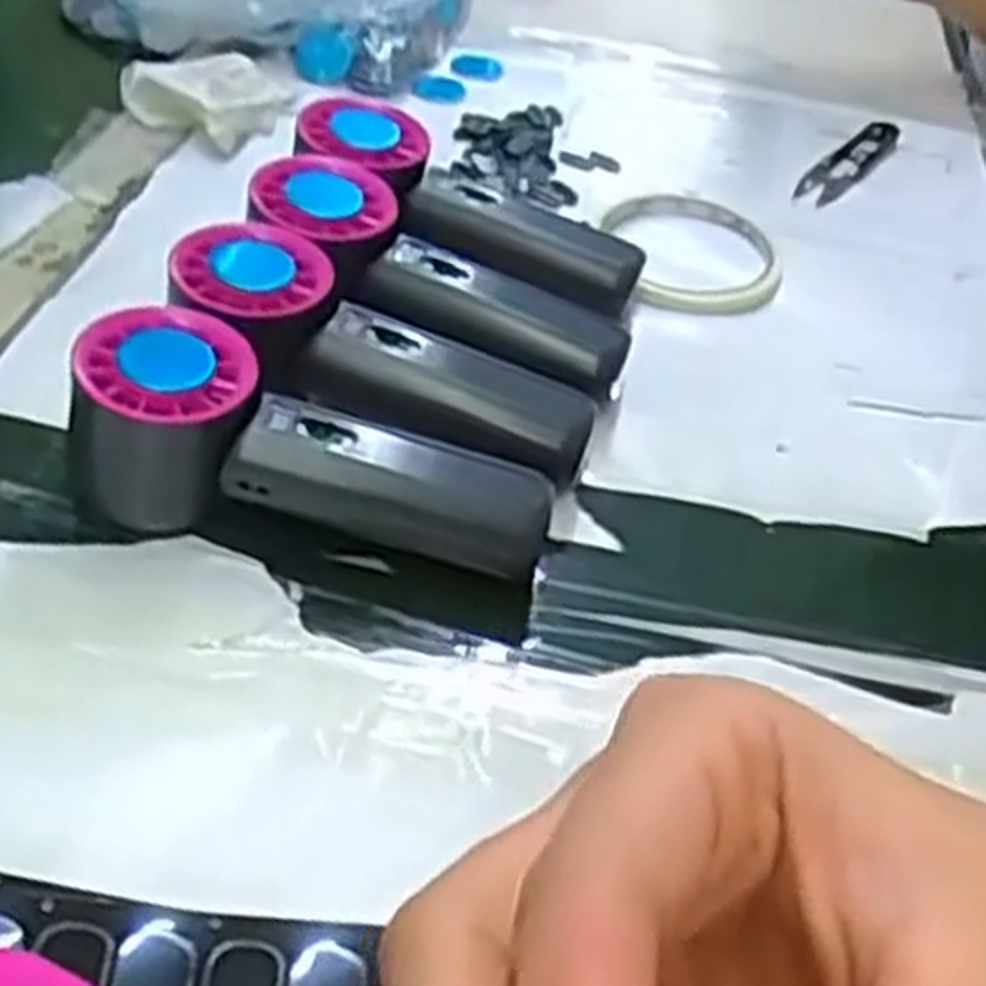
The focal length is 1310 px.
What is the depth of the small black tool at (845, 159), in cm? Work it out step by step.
Edge pixels: (797, 200), (896, 125)
Real size parallel to the image plane ~ 6.6 cm
Size in pixels = sqrt((896 - 797)**2 + (200 - 125)**2) = 124 px
Distance from the camera = focal length * real size / size in pixels = 1310 * 6.6 / 124 = 69.7 cm
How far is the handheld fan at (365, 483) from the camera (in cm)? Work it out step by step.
Edge pixels: (68, 422), (550, 483)
Real size parallel to the image plane ~ 16.1 cm
Size in pixels = sqrt((550 - 68)**2 + (483 - 422)**2) = 486 px
Distance from the camera = focal length * real size / size in pixels = 1310 * 16.1 / 486 = 43.4 cm
